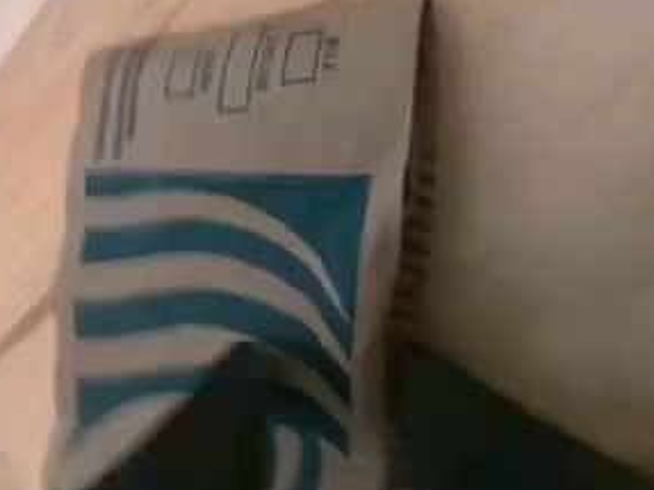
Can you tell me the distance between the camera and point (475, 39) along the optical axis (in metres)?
0.105

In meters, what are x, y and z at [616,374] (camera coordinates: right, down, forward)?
(0.038, 0.017, 0.101)

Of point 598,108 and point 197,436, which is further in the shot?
point 598,108

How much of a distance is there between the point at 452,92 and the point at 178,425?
0.061m

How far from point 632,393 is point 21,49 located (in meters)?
0.126

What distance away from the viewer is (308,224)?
0.109m

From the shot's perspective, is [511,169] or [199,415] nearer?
[199,415]

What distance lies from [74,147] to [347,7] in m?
0.055

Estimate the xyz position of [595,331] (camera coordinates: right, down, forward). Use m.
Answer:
(0.036, 0.012, 0.102)

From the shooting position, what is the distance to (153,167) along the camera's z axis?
0.397 ft

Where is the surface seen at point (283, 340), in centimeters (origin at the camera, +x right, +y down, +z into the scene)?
(-0.7, 1.4, 11.2)

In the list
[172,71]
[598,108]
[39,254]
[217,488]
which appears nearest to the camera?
[217,488]

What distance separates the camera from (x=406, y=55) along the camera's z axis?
0.106 meters

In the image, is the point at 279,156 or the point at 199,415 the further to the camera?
the point at 279,156

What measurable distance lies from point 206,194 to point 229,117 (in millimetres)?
13

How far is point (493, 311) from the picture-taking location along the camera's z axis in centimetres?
10.7

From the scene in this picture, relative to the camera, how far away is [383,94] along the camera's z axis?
0.106 meters

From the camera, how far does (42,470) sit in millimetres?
155

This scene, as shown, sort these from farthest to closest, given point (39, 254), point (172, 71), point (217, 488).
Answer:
point (39, 254)
point (172, 71)
point (217, 488)

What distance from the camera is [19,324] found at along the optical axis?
0.154 m

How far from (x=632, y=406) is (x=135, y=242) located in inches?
3.12

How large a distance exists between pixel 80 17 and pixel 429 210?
0.078 meters

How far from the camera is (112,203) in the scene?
0.125 metres
